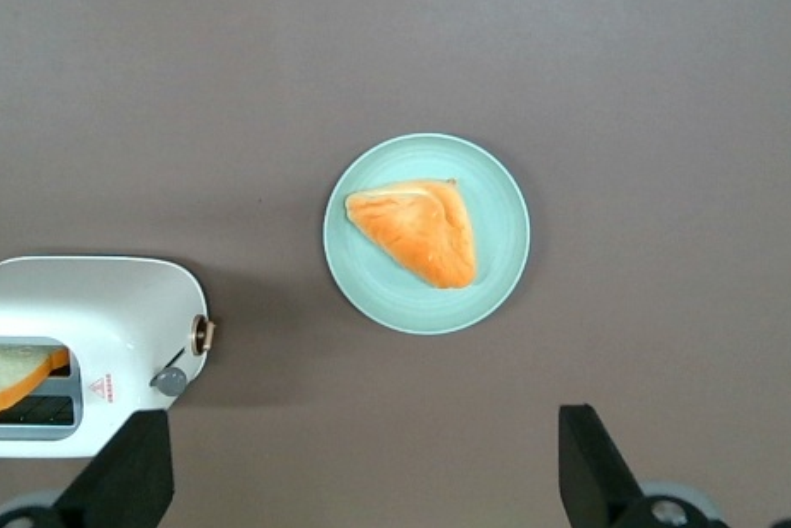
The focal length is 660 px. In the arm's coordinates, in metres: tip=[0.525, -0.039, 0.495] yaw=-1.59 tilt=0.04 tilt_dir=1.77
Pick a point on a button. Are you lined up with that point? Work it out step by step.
Button: at (169, 381)
Going straight down, the gripper lands at: (422, 162)
Error right in the image ≈ -0.205 m
Error up in the image ≈ -0.162 m
Image right, in the arm's axes = (cos(yaw), sin(yaw)) = (cos(-1.59), sin(-1.59)) = (-0.019, -1.000)
Image up, in the arm's axes = (-sin(yaw), cos(yaw)) = (1.000, -0.019)
Move = error right × image right + error up × image up = -0.205 × (-0.019, -1.000) + (-0.162) × (1.000, -0.019) = (-0.158, 0.208) m
Goal = tip + move = (0.525, -0.039) + (-0.158, 0.208) = (0.367, 0.169) m
Length of the move = √((-0.158)² + 0.208²) = 0.261 m
Lined up (within 0.02 m)? 0.261 ≥ 0.02, so no
